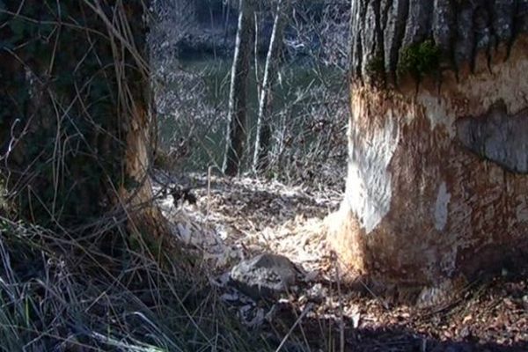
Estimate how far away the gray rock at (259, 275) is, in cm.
323.1
